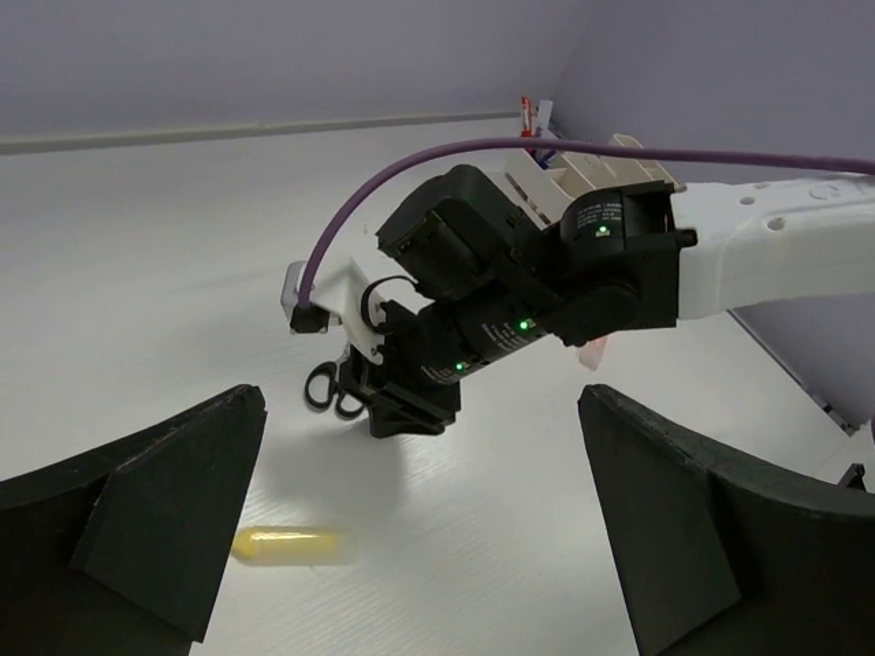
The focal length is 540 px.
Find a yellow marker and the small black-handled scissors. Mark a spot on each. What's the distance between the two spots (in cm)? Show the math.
Yellow marker: pixel (260, 545), depth ~ 38.5 cm
Small black-handled scissors: pixel (326, 369), depth ~ 49.6 cm
Gap across the image ~ 12.3 cm
Depth gap = 49.6 - 38.5 = 11.1 cm
Straight-line distance = sqrt(gap across the image**2 + depth gap**2) = sqrt(12.3**2 + 11.1**2) = 16.6 cm
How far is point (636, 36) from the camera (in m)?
0.832
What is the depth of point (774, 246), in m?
0.260
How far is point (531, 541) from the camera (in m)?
0.463
